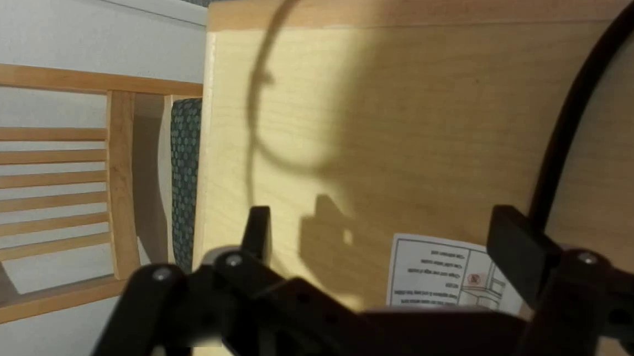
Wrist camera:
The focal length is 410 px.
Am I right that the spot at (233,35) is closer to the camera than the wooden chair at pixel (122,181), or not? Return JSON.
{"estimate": true}

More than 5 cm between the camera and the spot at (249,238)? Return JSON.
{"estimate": true}

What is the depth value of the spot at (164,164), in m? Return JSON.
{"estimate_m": 0.923}

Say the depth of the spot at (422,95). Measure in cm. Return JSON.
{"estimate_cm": 20.4}

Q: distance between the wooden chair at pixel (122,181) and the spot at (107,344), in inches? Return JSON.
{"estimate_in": 34.0}

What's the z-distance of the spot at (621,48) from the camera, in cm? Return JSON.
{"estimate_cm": 15.6}

